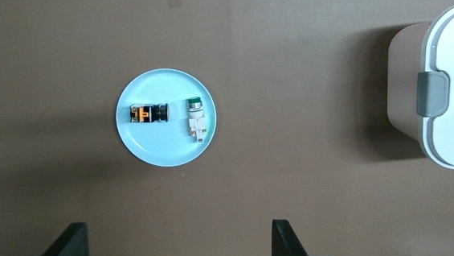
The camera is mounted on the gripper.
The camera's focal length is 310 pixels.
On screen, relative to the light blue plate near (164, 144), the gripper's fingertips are lower.
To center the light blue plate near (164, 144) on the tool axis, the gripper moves 0.06 m to the left and 0.04 m down.
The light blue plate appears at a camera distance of 0.60 m.
